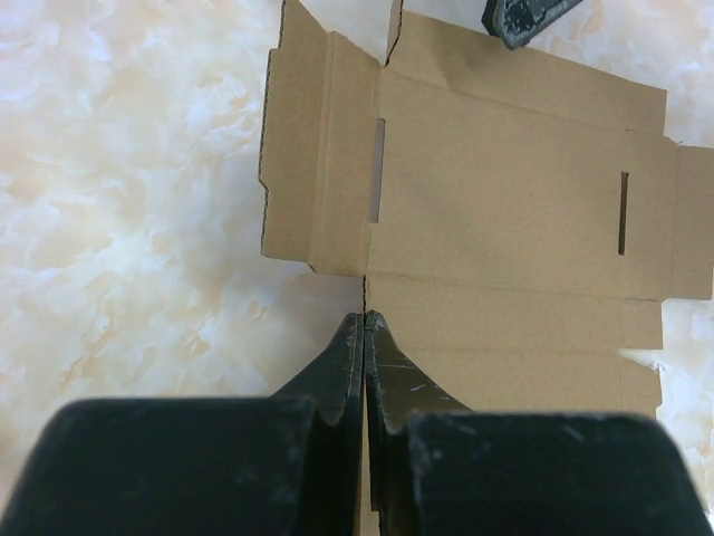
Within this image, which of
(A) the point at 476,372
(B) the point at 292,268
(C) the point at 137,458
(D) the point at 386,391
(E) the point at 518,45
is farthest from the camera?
(B) the point at 292,268

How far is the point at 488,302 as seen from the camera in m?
0.180

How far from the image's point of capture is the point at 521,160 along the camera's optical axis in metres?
0.188

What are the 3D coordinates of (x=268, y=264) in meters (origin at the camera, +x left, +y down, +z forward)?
(0.042, -0.002, 0.196)

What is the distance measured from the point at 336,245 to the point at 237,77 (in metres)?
0.117

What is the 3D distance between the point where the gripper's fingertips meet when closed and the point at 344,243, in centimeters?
3.0

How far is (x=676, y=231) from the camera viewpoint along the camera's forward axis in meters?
0.212

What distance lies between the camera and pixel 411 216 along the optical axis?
0.560 feet

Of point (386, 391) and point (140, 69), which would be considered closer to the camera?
point (386, 391)

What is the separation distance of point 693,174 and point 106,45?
0.298 metres

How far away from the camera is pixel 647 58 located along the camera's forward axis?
245 millimetres

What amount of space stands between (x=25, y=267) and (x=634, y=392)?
0.275 metres

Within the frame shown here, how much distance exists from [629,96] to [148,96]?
9.15 inches

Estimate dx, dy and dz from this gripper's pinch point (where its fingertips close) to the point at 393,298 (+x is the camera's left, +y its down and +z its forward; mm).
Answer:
(-11, -8, 18)

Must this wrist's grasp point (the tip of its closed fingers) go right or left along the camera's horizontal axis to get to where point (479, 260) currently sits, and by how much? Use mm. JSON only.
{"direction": "right", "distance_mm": 47}

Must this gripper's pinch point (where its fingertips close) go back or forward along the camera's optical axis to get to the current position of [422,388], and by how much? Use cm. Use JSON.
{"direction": "back", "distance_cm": 6.5}

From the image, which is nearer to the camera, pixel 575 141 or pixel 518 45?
pixel 518 45

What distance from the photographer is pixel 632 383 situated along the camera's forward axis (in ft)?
0.650

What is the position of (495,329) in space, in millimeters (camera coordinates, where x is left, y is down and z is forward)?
(-55, 25, 181)

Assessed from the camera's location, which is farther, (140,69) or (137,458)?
(140,69)

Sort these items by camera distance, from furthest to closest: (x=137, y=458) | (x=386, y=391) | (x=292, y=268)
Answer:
(x=292, y=268) > (x=386, y=391) > (x=137, y=458)

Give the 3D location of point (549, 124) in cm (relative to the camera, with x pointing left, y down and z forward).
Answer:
(-8.3, -6.4, 19.3)

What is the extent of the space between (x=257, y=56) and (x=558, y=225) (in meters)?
0.167

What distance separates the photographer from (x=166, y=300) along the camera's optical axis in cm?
18.8

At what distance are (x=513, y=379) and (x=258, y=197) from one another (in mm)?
138

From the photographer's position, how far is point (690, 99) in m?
0.242

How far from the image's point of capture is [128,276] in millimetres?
188
